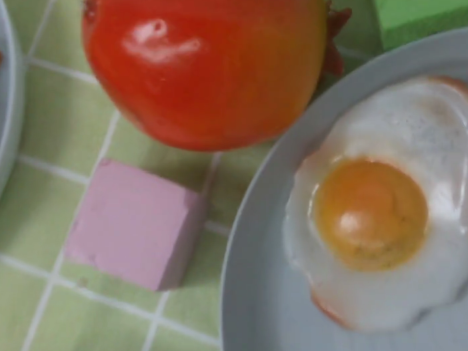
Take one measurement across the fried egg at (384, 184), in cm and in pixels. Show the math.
Real size ≈ 7.4 cm
Edges: (346, 113), (449, 302)
Size in the image = √((449 − 346)² + (302 − 113)²) = 215 px
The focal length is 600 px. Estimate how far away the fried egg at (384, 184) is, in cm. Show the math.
Depth = focal length × real size / size in the image = 600 × 7.4 / 215 = 20.7 cm
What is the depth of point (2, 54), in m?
0.250
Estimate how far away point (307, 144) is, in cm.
21.3
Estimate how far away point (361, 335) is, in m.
0.213
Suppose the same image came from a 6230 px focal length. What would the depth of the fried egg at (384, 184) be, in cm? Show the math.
Depth = focal length × real size / size in the image = 6230 × 7.4 / 215 = 214.4 cm
